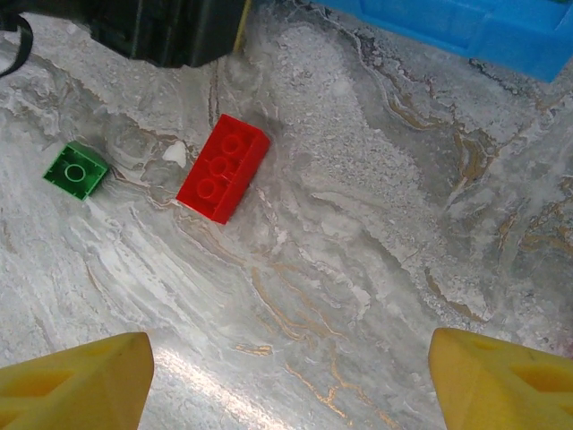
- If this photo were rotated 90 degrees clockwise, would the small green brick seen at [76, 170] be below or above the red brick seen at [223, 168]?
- above
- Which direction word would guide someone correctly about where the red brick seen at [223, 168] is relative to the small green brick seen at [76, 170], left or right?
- right
